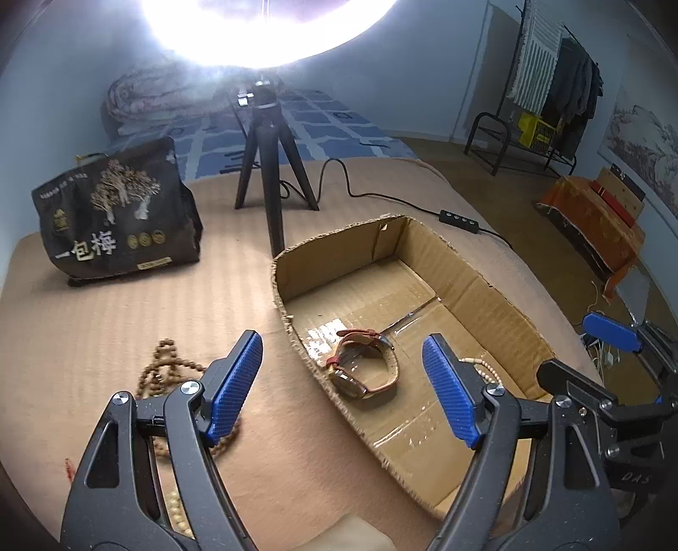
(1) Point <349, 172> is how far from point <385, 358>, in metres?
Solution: 0.366
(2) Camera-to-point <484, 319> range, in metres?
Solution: 0.235
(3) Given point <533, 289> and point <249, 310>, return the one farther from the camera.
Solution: point <533, 289>
